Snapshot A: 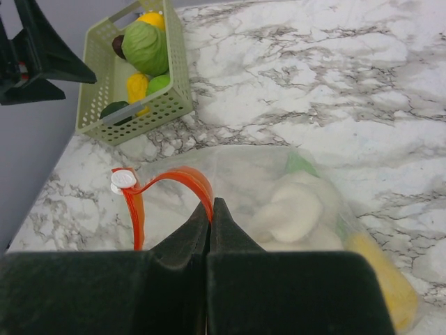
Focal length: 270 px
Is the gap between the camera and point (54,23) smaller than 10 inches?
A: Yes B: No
B: No
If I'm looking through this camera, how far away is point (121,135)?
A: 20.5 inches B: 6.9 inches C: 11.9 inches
A: 20.5 inches
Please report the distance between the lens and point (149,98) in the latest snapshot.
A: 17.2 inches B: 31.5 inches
A: 17.2 inches
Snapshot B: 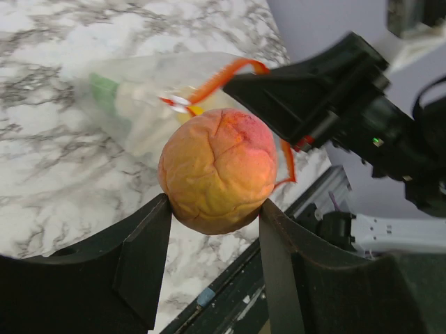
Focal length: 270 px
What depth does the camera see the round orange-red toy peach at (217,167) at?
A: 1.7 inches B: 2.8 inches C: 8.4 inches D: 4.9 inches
D: 4.9 inches
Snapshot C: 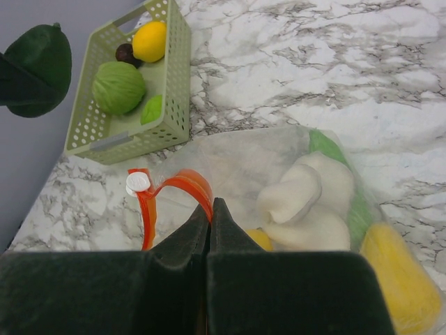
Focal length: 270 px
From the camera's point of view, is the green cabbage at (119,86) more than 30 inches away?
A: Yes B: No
B: No
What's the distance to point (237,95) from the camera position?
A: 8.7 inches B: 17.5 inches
B: 17.5 inches
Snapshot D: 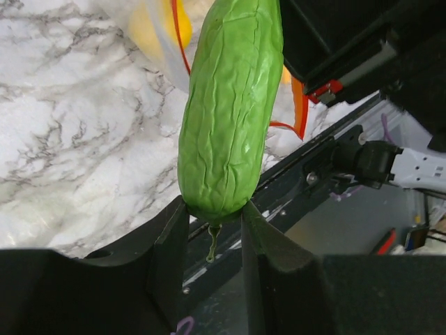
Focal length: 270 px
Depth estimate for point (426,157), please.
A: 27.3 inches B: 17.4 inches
B: 17.4 inches
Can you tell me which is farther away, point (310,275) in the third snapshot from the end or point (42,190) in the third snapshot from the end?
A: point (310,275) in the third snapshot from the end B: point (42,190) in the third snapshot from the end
B: point (42,190) in the third snapshot from the end
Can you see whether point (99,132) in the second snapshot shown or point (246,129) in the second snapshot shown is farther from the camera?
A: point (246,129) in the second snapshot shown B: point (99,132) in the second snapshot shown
B: point (99,132) in the second snapshot shown
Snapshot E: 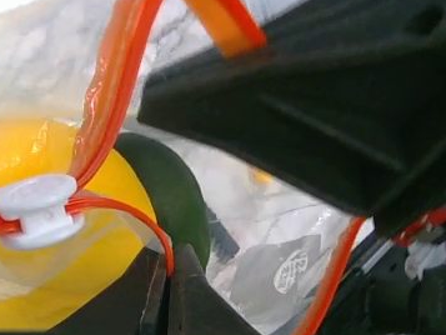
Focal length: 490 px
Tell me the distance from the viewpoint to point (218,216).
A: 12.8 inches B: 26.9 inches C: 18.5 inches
C: 18.5 inches
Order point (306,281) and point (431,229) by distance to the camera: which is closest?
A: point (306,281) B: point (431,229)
B: point (431,229)
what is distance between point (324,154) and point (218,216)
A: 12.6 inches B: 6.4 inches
A: 12.6 inches
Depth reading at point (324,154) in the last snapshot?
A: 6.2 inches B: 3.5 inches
A: 6.2 inches
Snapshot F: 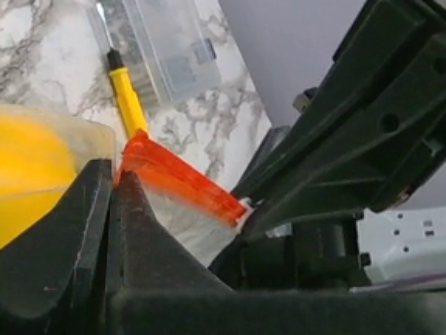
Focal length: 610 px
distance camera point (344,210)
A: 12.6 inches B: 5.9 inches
A: 12.6 inches
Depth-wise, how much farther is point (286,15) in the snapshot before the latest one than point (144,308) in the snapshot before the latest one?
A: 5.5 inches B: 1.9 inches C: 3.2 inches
B: 1.9 inches
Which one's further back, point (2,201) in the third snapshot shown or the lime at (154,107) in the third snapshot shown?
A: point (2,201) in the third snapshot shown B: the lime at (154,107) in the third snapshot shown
A: point (2,201) in the third snapshot shown
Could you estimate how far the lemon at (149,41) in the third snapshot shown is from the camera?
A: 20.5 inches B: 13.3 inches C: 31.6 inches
A: 20.5 inches
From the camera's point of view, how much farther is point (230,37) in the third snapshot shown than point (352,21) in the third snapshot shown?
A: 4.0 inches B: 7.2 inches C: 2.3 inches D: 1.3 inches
A: 4.0 inches
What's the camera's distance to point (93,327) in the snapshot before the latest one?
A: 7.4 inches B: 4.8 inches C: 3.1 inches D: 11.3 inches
C: 3.1 inches
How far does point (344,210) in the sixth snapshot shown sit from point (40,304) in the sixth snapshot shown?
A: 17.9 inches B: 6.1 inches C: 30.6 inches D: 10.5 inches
D: 10.5 inches
